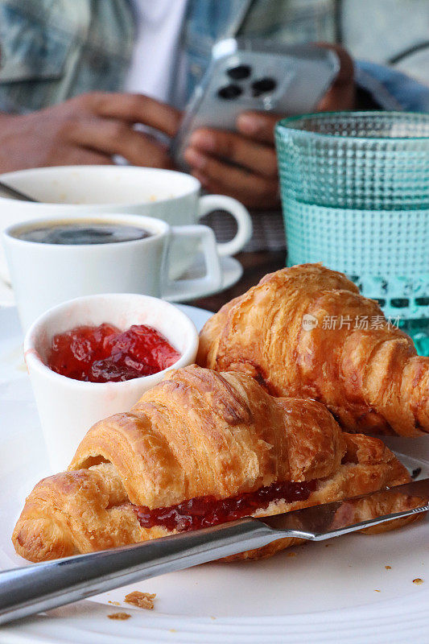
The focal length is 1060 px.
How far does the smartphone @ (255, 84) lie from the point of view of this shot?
around 676 millimetres

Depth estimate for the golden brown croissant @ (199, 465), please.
around 361 millimetres

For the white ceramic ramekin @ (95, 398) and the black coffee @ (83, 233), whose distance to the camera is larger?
the black coffee

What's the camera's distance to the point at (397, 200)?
around 513 millimetres

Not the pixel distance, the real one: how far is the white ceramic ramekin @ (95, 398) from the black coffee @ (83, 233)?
around 148 millimetres

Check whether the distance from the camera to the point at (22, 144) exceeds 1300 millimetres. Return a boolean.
false

